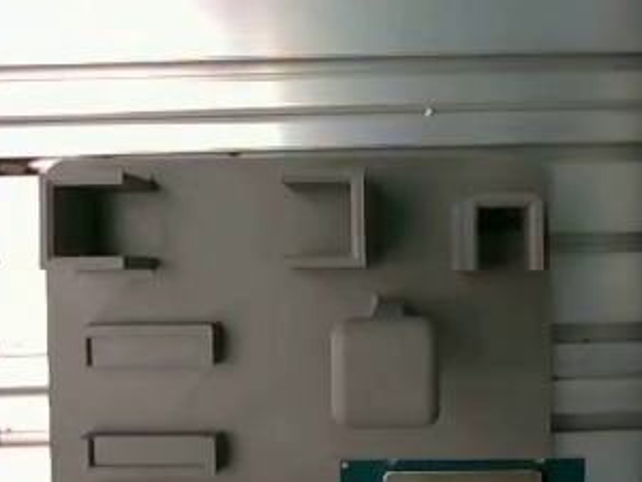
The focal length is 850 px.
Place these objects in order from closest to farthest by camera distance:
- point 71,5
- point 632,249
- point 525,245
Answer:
point 525,245 < point 632,249 < point 71,5

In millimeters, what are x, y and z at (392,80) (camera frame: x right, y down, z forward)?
(32, -70, 373)

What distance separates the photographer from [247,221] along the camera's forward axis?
371 mm

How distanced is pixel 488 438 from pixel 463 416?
15 millimetres

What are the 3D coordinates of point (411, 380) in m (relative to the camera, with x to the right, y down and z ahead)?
(0.025, 0.037, 0.226)

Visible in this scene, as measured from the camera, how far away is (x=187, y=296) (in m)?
0.373

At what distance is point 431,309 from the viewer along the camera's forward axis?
1.191 ft

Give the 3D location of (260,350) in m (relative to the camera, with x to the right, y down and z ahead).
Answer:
(-0.026, 0.047, 0.370)

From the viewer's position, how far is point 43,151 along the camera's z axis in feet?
1.276

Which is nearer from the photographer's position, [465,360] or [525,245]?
[525,245]

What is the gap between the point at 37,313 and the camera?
0.388m

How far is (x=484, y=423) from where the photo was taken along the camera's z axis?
360mm

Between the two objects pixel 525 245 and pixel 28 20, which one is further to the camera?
pixel 28 20

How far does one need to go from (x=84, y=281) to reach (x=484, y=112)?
188 millimetres

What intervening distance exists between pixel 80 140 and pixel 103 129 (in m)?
0.011

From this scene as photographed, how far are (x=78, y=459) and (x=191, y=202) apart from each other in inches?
4.75

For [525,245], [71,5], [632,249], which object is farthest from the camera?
[71,5]

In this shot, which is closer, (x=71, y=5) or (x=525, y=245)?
(x=525, y=245)

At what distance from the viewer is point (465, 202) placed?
327mm

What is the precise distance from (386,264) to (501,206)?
62 millimetres

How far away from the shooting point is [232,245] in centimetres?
37.2

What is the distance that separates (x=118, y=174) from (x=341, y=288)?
0.332 ft

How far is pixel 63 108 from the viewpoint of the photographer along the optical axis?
0.388 metres
